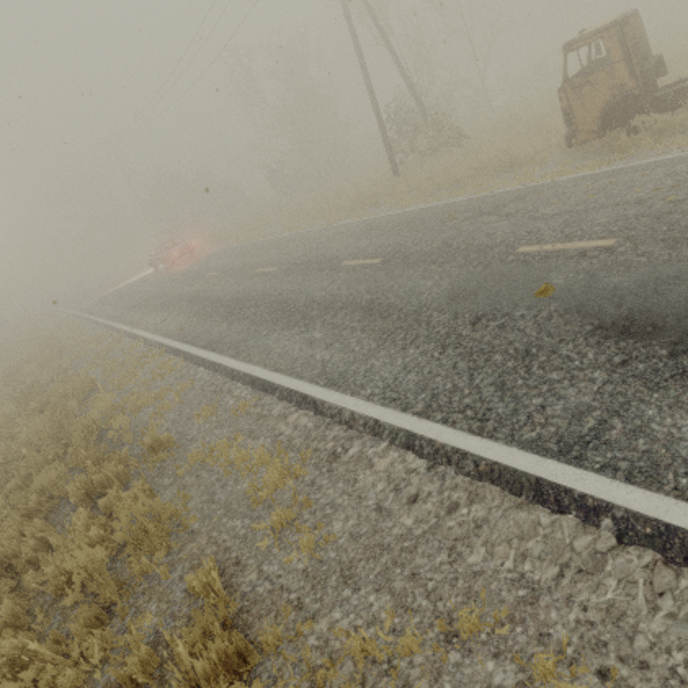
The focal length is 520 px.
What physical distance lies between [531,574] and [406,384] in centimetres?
269

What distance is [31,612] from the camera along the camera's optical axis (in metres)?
6.10

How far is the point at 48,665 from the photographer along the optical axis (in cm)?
474

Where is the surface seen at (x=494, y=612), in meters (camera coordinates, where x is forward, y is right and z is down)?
(3.42, 0.91, 1.60)

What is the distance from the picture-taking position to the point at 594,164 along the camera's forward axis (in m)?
10.5

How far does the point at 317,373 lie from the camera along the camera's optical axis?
745cm

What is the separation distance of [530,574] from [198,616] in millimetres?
2347

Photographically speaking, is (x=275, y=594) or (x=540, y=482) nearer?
(x=540, y=482)

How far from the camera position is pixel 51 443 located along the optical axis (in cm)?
1016

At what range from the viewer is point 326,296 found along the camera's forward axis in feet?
33.7

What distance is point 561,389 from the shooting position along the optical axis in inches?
184

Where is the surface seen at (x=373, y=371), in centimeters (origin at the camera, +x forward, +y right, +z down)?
(667, 36, 31)

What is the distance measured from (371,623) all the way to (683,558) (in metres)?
1.99

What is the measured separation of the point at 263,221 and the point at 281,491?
83.7ft

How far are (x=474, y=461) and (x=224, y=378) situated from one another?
587cm

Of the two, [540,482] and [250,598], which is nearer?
[540,482]

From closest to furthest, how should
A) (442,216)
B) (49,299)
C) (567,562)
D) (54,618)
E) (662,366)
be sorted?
(567,562)
(662,366)
(54,618)
(442,216)
(49,299)

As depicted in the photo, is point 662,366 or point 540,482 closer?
point 540,482

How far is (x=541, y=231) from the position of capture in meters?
8.05

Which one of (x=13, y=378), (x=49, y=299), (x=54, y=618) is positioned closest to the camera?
(x=54, y=618)
